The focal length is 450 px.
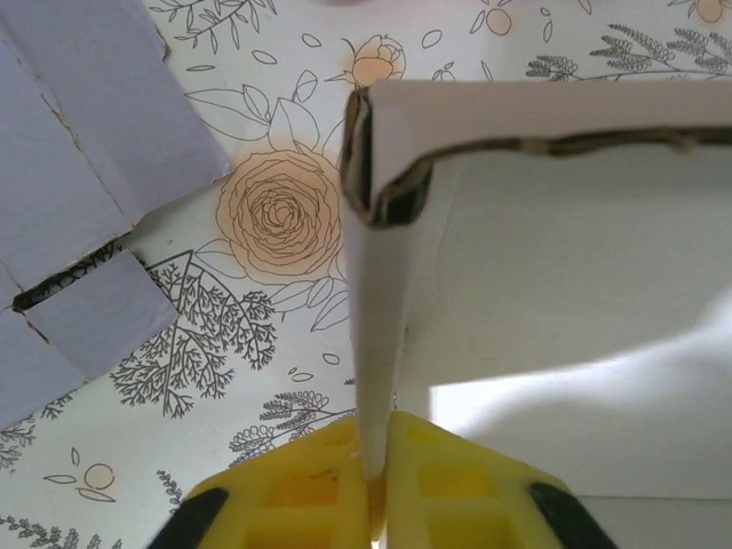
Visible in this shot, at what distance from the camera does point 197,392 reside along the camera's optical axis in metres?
0.129

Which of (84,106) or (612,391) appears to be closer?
(84,106)

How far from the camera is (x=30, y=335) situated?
4.38 inches

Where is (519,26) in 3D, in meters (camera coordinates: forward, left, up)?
(0.153, -0.052, 0.086)

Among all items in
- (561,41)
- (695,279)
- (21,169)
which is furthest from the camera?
(561,41)

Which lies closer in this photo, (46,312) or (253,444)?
(46,312)

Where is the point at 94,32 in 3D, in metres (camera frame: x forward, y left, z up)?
(0.119, 0.074, 0.065)

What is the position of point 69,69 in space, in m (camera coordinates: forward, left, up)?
(0.113, 0.077, 0.053)

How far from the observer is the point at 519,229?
0.115m

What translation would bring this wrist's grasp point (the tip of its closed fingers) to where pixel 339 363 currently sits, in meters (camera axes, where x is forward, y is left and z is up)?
(0.044, 0.011, 0.007)

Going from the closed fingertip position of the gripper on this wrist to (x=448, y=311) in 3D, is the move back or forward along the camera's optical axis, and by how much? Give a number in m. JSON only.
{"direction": "forward", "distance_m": 0.032}

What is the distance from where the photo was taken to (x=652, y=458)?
0.489 feet

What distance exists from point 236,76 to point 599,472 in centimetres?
17.3

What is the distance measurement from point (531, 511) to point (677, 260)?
0.330 feet

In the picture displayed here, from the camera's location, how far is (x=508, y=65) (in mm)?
152

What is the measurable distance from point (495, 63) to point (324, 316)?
0.103 meters

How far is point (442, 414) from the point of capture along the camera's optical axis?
0.142 m

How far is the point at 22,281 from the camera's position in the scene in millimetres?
109

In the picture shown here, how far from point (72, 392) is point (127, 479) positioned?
29 mm

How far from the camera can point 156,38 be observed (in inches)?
5.01

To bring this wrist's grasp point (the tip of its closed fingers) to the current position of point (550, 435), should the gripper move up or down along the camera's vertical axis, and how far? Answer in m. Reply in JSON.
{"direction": "down", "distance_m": 0.018}

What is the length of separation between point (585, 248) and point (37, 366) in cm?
14.8

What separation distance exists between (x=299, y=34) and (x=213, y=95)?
0.108 ft

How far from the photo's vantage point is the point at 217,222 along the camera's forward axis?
0.430ft

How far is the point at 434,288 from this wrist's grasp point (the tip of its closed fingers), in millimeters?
44

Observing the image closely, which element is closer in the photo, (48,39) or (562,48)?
(48,39)

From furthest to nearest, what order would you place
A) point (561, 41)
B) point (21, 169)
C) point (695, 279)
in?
point (561, 41), point (695, 279), point (21, 169)
